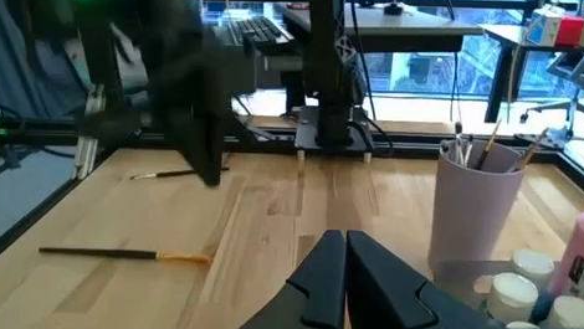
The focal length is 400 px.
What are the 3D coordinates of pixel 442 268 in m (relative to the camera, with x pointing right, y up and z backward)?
(0.115, -0.079, -0.300)

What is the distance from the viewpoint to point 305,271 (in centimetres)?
7.7

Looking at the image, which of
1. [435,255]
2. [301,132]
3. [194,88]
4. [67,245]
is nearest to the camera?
[194,88]

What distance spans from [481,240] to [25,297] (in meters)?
0.428

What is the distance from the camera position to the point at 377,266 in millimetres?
79

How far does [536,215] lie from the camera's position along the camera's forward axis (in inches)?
19.80

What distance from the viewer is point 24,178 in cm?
231.2

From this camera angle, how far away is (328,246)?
0.091m

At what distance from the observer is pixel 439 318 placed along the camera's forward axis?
0.058 metres

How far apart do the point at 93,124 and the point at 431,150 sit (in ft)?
1.686

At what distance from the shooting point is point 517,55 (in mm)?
2028

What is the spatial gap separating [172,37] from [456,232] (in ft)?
0.985

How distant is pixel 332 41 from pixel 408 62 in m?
3.036

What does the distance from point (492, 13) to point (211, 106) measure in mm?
3655

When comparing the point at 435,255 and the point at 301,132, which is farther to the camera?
the point at 301,132

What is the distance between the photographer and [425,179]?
0.588m

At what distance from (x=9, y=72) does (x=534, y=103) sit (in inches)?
148.71

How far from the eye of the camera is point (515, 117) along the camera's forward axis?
10.456 ft

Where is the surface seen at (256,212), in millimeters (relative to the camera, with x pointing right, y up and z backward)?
(-44, -61, -510)

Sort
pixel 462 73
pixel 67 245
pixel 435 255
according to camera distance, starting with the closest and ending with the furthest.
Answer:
pixel 435 255
pixel 67 245
pixel 462 73

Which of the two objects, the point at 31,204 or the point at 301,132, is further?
the point at 301,132

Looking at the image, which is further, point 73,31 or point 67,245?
point 67,245

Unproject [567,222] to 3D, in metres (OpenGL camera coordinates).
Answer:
(0.348, -0.074, -0.488)
